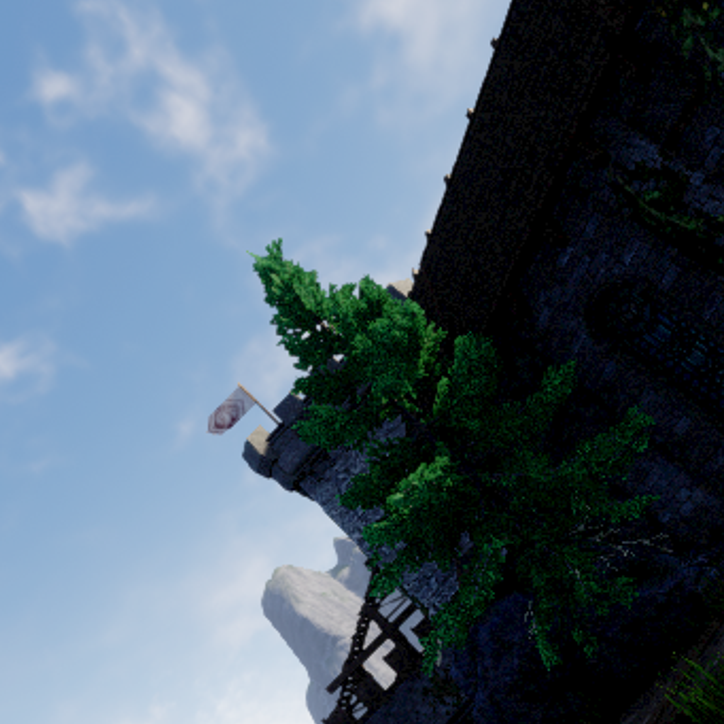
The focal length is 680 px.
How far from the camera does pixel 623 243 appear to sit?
10.7 meters

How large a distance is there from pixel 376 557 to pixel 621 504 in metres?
3.42

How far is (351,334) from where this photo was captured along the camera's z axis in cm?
1098

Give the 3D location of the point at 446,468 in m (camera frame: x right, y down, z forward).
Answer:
(1.33, 1.69, 10.23)

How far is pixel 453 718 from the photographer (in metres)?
27.8

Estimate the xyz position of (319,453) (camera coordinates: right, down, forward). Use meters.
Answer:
(-1.92, 4.56, 32.25)

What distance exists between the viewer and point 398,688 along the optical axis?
2904 cm

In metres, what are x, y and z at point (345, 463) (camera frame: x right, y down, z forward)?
(-0.72, 5.04, 32.04)

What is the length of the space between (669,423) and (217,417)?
28699mm

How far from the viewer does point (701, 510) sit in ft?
34.3

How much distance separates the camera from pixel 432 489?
9451 millimetres

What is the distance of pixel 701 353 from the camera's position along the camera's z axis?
10.5 metres

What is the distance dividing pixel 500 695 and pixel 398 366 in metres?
5.25

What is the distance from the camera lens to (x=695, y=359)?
34.8ft

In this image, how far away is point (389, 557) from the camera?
2962 cm

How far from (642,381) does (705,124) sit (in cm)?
375

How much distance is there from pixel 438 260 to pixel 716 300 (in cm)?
633

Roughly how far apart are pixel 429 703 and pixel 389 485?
22171mm
